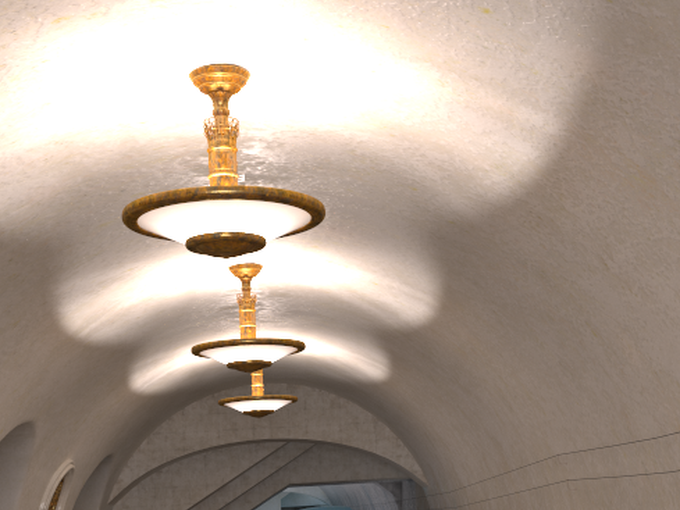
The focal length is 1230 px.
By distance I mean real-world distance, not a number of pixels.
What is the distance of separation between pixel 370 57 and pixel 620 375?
3206mm

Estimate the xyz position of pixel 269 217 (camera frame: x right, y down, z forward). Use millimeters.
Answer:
(-341, -179, 6023)

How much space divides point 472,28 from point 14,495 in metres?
9.60

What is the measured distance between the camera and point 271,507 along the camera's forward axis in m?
57.2

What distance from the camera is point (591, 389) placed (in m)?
8.89

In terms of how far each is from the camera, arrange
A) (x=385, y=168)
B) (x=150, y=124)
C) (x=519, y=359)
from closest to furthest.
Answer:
(x=150, y=124) < (x=385, y=168) < (x=519, y=359)

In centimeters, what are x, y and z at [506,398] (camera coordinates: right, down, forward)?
(158, 135, 1155)

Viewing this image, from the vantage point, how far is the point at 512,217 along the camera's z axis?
24.6 ft

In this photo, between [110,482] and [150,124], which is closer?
[150,124]

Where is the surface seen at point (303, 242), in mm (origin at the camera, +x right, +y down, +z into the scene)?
(-292, -99, 10136)

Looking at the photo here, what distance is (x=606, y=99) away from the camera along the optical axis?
5395 mm

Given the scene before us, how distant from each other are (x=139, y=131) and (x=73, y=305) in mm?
3524

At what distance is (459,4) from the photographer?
5235 mm

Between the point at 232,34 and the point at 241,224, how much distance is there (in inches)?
35.2

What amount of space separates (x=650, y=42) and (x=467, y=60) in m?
1.15

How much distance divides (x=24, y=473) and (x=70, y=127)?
7439mm

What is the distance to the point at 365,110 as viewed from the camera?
680cm

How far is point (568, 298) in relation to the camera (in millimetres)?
8029

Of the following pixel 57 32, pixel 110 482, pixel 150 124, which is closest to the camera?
pixel 57 32

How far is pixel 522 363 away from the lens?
10214mm

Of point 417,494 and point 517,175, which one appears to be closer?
point 517,175

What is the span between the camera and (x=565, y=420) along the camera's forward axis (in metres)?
10.0

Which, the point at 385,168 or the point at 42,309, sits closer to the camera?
the point at 385,168
